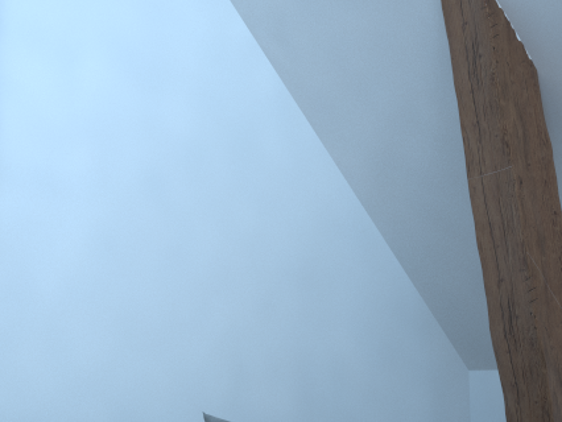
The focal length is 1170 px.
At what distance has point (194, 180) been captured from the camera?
3409 mm

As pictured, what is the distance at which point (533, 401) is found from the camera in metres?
2.88

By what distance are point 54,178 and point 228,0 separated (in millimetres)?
835

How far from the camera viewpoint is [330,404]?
11.8 ft

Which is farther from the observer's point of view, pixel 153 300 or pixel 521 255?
pixel 153 300

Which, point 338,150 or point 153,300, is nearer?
point 153,300

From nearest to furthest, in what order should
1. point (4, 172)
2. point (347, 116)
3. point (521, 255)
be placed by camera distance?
point (521, 255), point (4, 172), point (347, 116)

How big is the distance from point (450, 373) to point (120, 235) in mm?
1268

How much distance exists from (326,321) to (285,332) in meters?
0.16

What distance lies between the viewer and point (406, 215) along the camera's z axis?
12.0 ft

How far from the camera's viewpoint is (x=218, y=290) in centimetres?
341

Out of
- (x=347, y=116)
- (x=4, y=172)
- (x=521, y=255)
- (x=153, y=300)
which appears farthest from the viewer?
(x=347, y=116)

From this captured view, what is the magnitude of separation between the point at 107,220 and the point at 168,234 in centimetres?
20

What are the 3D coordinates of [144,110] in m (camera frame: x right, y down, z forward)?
(-0.39, -0.29, 3.34)

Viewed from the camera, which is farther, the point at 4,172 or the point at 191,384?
the point at 191,384

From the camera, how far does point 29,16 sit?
316 centimetres

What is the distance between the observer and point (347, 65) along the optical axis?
341 centimetres

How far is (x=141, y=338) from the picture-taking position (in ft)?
10.6

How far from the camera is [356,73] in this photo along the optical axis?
11.2 feet

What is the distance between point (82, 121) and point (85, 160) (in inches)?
4.3

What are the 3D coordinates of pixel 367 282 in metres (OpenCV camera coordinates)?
(0.27, 0.22, 3.74)

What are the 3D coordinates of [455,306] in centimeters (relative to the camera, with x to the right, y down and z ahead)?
(55, 30, 377)

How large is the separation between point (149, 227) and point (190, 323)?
30 centimetres
